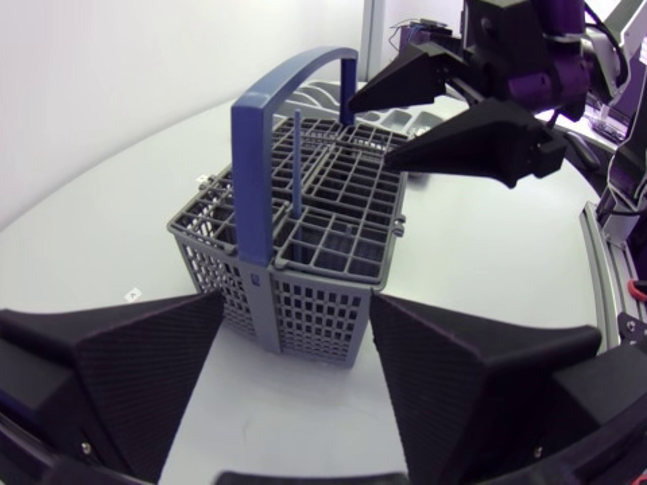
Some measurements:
Q: Of the point at <126, 85> and the basket at <325, 231>, which one is farther from the camera? Tell me briefly.
A: the point at <126, 85>
Q: Work out how far the basket at <325, 231> is from the point at <372, 147>. (in inches) Tell me briefly.
A: Around 5.1 in, point to point.
Q: What's the camera depth reading for the point at <398, 365> in inches? Tell me briefly.
A: The camera is 3.1 in from the point at <398, 365>.
Q: distance the point at <294, 259> and the point at <81, 235>
(in inches) Tell me briefly.
A: They're about 14.4 in apart.
Q: In the actual world, the point at <398, 365> is how far from the point at <436, 136> in inches? Tell me briefly.
A: Somewhere around 5.0 in.
Q: Does the point at <294, 259> appear deeper in the image than the point at <372, 147>?
A: no
Q: How much distance separates the camera from the point at <237, 454> in inches? Tell me briefly.
A: Estimated at 7.3 in.
Q: how far away is the point at <436, 136> from the camera in this shot
(in inches) Tell me briefly.
A: I'd estimate 6.1 in.
